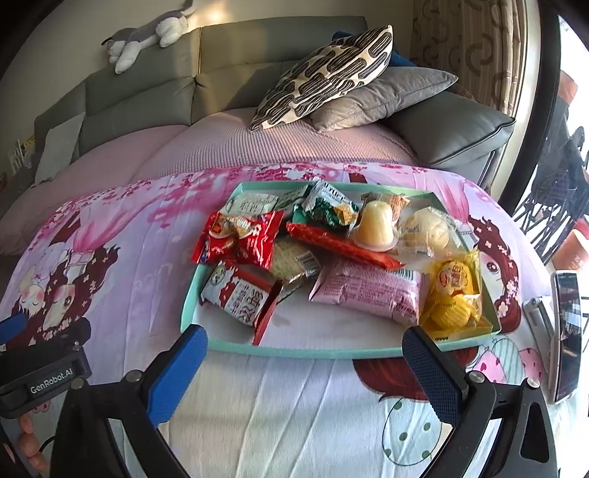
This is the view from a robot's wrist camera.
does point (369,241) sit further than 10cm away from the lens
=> yes
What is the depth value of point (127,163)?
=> 58.9cm
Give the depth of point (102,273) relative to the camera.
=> 24.6cm
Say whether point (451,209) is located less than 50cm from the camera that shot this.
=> yes
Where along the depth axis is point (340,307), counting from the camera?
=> 20.8cm
